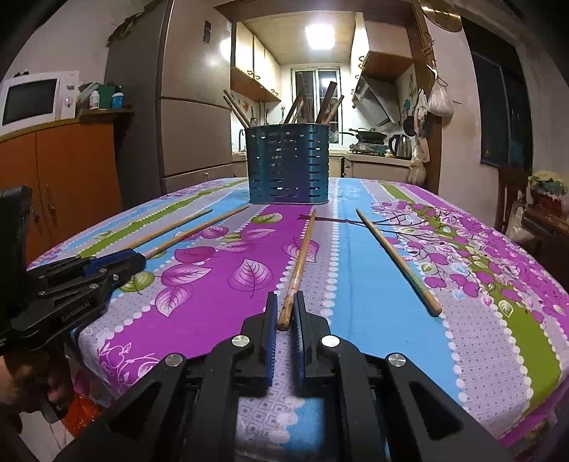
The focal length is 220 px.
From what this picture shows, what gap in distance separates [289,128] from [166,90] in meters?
0.74

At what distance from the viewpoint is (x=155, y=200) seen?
1.644 ft

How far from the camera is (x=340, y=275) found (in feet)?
0.54

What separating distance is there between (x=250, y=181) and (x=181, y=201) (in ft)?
0.61

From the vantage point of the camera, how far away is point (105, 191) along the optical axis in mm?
704

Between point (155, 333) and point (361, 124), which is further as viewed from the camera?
point (361, 124)

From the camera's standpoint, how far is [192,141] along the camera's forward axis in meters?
0.88

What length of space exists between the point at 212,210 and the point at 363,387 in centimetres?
35.7

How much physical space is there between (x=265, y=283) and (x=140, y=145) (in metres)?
0.98

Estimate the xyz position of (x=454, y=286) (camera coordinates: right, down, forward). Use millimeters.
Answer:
(137, 36, 133)

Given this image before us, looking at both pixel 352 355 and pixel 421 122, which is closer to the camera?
pixel 352 355

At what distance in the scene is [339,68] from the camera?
256.6 centimetres

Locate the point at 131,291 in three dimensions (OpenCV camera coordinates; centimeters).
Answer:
(-12.3, 4.1, 14.4)

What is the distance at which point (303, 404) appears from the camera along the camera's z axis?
0.07m

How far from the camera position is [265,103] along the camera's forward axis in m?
2.99

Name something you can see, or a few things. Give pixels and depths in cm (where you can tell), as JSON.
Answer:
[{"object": "fridge", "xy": [191, 135], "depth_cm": 87.0}, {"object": "microwave", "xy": [31, 96]}]

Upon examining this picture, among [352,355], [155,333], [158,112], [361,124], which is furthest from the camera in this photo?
[361,124]

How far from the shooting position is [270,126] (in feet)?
1.08
